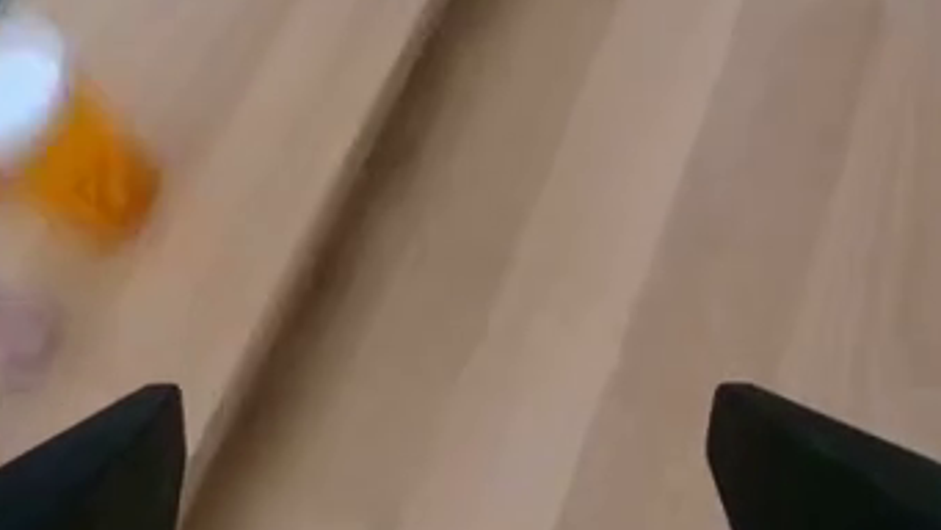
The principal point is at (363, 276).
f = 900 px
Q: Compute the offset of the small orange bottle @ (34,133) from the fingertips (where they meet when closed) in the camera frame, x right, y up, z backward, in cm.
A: (-10.8, 6.1, -15.5)
